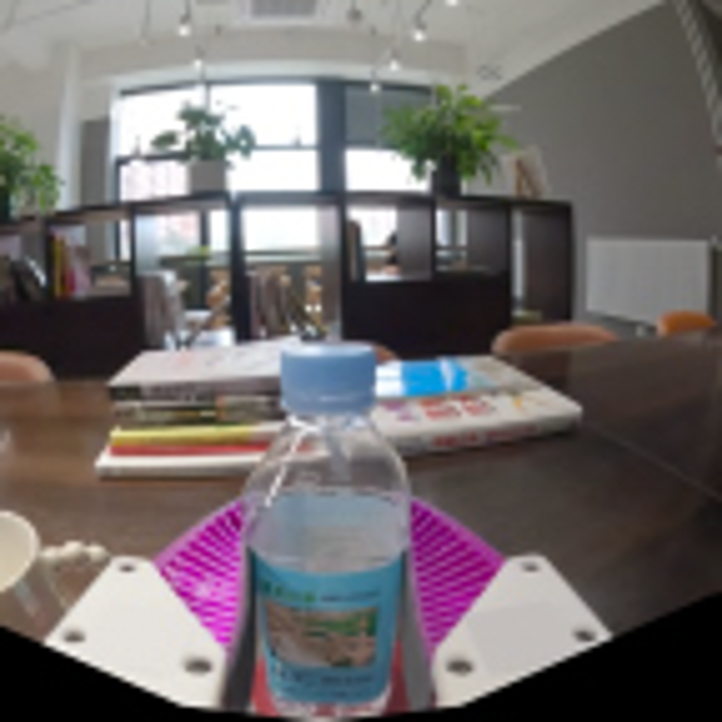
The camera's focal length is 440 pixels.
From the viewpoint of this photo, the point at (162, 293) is 1537 mm away.
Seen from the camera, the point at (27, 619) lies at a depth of 116 mm.
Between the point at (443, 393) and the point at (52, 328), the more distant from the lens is the point at (52, 328).
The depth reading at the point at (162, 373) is 478 mm.
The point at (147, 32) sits 4040 mm from the camera.
